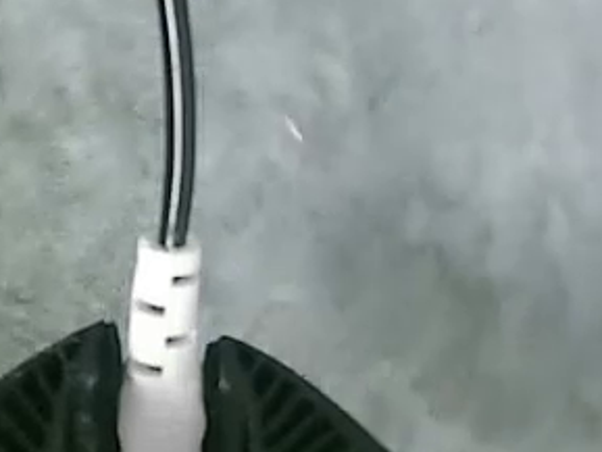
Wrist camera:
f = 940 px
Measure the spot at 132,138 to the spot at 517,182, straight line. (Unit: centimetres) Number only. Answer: 6.8
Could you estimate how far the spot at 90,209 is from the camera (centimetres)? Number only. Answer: 17.2
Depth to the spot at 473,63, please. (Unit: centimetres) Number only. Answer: 15.5
